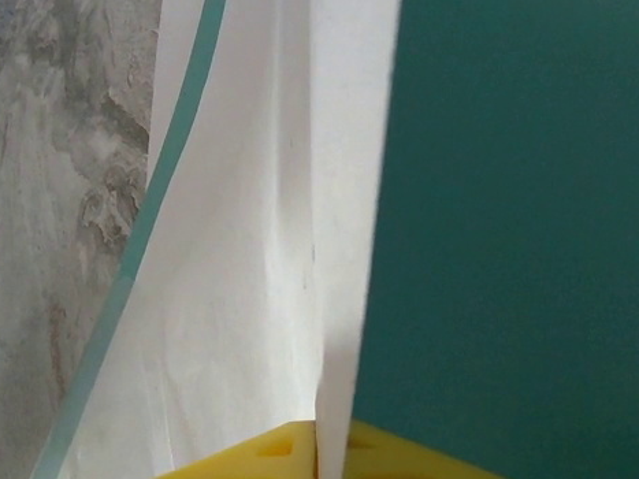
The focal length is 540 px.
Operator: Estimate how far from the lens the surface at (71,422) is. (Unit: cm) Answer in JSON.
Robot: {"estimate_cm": 25.1}
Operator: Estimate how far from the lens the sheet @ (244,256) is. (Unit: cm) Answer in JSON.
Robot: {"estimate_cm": 18.9}
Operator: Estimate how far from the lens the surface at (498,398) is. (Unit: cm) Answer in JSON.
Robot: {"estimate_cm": 11.8}
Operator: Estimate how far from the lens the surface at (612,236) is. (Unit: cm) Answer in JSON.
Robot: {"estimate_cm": 11.1}
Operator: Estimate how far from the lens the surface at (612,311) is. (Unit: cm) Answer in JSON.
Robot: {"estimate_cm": 10.8}
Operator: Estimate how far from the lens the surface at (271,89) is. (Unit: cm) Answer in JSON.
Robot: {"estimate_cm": 19.5}
